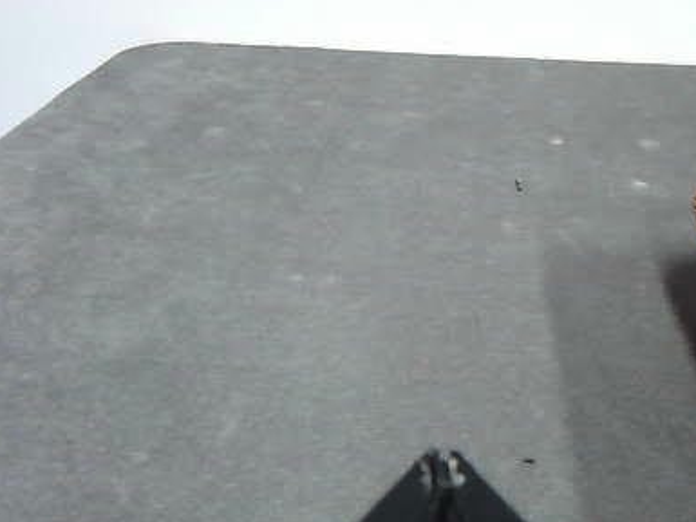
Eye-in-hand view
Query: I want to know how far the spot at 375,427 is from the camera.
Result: 31.1 cm
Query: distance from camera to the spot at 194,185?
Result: 50.3 cm
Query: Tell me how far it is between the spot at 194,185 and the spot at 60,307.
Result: 13.7 cm
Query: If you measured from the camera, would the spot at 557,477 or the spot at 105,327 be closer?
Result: the spot at 557,477
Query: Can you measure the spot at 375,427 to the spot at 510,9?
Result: 49.3 cm
